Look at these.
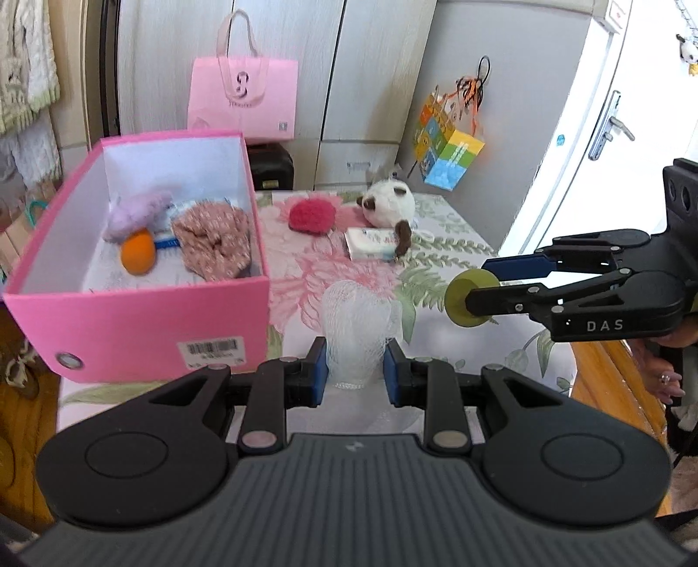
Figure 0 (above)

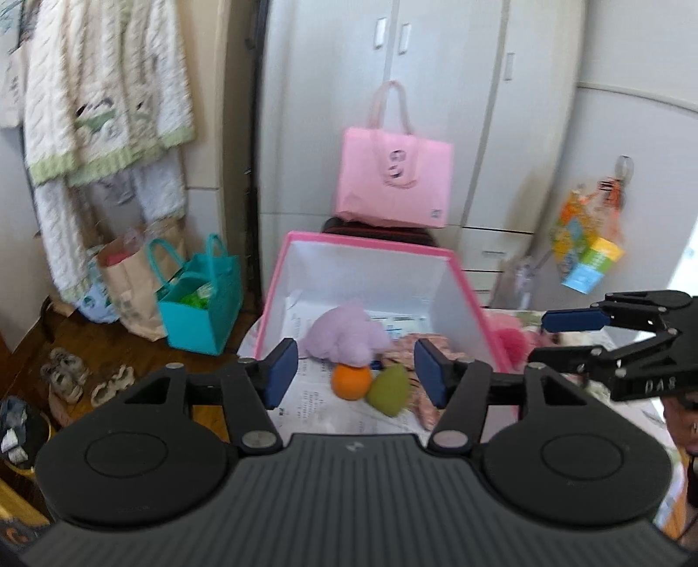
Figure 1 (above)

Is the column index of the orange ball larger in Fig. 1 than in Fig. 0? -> yes
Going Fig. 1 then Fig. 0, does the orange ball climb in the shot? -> yes
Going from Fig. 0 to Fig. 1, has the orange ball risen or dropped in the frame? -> dropped
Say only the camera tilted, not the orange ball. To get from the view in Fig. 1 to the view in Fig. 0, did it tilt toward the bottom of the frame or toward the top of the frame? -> toward the bottom of the frame
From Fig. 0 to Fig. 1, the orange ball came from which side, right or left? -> left
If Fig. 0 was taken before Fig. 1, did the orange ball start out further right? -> no
